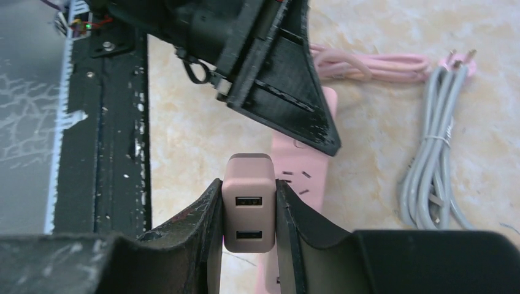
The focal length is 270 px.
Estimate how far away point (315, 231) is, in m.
0.078
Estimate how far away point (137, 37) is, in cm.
39.8
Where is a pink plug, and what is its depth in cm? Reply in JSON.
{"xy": [248, 208], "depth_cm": 12.4}
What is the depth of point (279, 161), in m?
0.201
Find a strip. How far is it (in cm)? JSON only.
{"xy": [309, 177], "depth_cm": 20.1}
